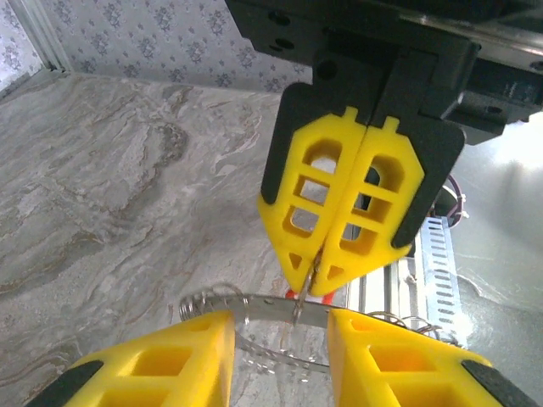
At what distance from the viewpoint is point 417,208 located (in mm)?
98

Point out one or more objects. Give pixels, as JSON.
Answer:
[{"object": "keyring", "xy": [263, 307]}]

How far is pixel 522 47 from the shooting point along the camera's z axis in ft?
0.289

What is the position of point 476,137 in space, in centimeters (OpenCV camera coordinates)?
(8.0, -2.7, 13.2)

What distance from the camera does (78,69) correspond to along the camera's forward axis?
0.821 meters

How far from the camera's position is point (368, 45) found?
0.092 meters

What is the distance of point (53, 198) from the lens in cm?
49.1

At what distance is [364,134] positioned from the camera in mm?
95

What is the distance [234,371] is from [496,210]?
16.44 inches

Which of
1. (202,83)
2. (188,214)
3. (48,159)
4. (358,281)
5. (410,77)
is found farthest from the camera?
(202,83)

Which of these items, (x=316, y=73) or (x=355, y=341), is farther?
(x=316, y=73)

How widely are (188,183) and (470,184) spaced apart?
1.418 feet

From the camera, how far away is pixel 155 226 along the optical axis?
45.8cm

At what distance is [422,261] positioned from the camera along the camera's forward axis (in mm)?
422

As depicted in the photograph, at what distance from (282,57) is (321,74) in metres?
0.031

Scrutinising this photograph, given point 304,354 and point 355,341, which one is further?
point 304,354

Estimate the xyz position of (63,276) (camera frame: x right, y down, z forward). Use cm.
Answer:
(-26.3, 9.0, 40.8)

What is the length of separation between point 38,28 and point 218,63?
41.3 cm
